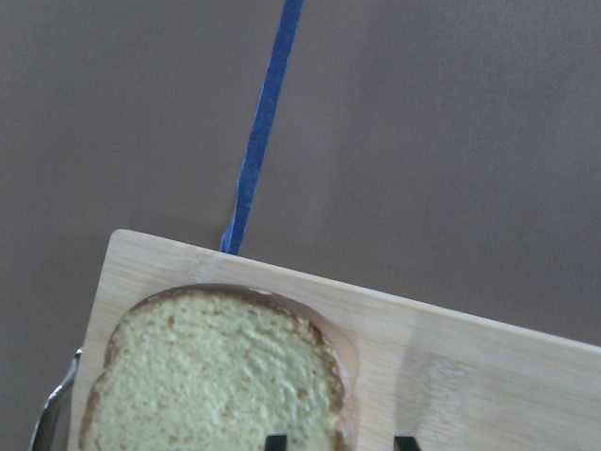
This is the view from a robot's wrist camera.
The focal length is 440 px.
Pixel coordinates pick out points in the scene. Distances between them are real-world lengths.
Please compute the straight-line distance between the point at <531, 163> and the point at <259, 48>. 137 millimetres
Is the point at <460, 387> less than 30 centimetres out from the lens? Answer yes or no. yes
